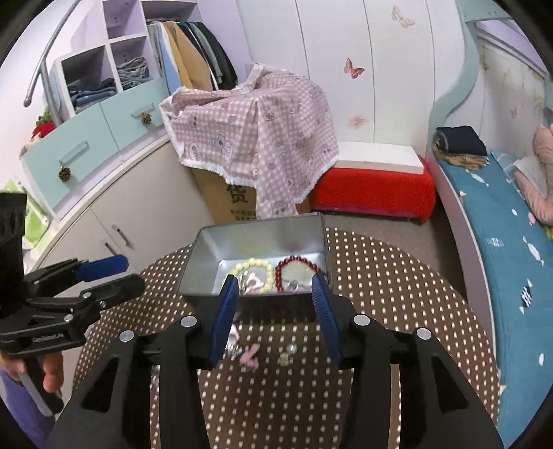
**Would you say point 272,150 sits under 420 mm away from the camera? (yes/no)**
No

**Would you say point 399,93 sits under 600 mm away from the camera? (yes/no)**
No

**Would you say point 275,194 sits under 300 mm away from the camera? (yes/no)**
No

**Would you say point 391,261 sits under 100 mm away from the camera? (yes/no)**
No

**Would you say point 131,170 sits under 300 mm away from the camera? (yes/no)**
No

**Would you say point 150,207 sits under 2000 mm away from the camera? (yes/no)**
Yes

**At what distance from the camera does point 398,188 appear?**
1026 mm

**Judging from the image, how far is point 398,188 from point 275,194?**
749 mm

